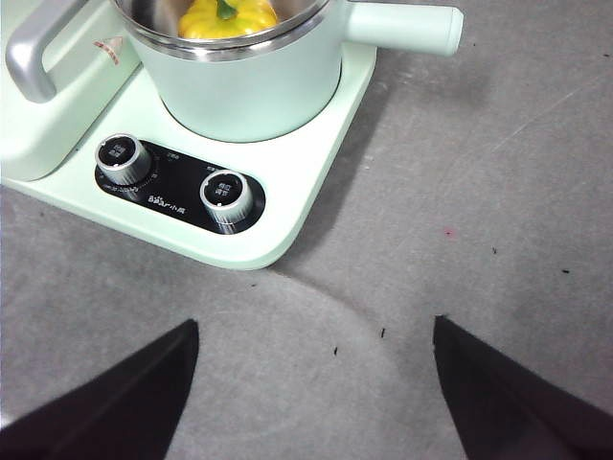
Input: Quick one: is the steamer near (250, 91) leftward of the tool tip? Yes or no?
Output: Yes.
Input: I need to know whether the pumpkin near (229, 17) is less than 50 cm from the hand's fingertips. Yes or no?
Output: Yes.
Input: Measured only along the gripper's pointing direction, how far away from the fingertips is the steamer near (250, 91)? (Unit: centimetres) Round it. Tell me briefly.
Output: That'd be 20 cm.
Input: Which way in the onboard image, up or down, gets the tool pointing at the steamer near (250, 91)? Tell me briefly.
Output: That's a move up.
